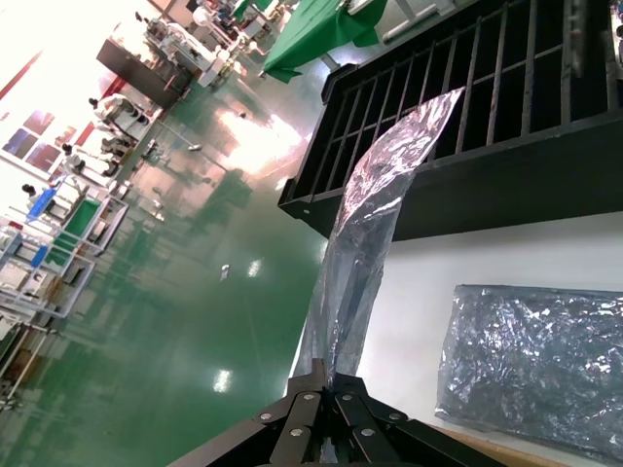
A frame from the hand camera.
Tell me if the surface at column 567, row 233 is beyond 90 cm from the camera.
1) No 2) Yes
1
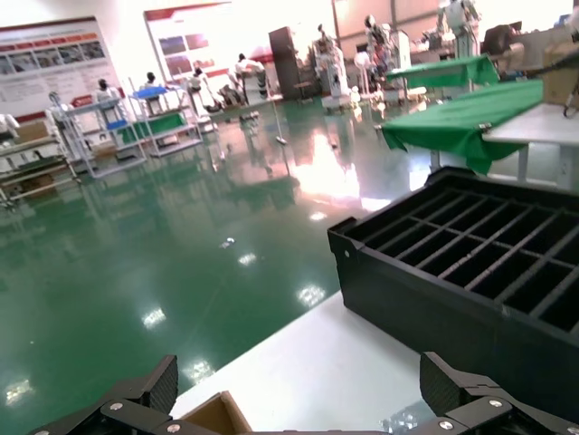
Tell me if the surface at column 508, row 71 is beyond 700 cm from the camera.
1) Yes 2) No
2
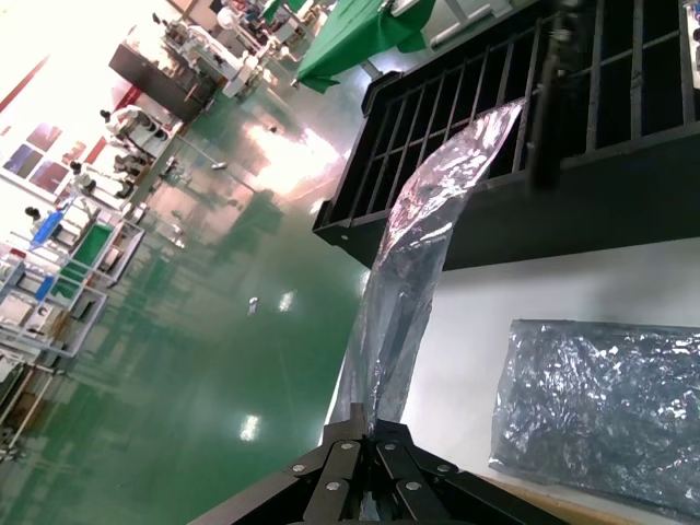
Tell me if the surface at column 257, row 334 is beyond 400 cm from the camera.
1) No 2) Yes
1
